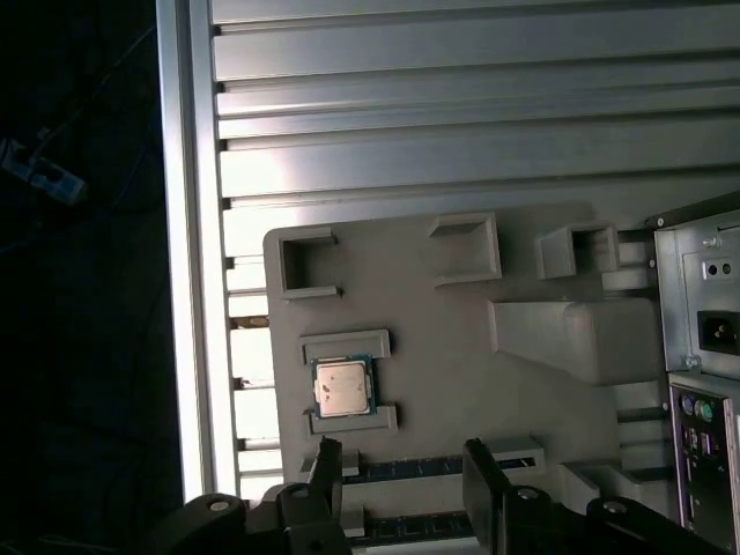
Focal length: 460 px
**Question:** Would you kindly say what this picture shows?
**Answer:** It shows a robot gripper above a grey tray holding computer parts on a ribbed metal surface.

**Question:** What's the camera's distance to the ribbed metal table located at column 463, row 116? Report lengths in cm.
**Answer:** 31

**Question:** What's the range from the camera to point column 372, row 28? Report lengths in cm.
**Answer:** 31

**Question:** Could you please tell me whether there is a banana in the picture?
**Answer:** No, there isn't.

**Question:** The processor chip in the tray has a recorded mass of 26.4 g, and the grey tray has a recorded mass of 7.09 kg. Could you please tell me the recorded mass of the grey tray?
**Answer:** The recorded mass of the grey tray is 7.09 kg.

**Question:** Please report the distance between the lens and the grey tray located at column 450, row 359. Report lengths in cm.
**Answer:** 29

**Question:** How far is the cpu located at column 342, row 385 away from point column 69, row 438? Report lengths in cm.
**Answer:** 115

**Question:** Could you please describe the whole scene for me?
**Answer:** A grey tray with raised holders sits on a ribbed silver metal surface, carrying a square processor chip and some long, thin circuit boards. Black gripper fingers reach in from the bottom edge, and part of a metal computer case with ports is visible on the right. The area to the left is dark, with a white power strip and some cables.

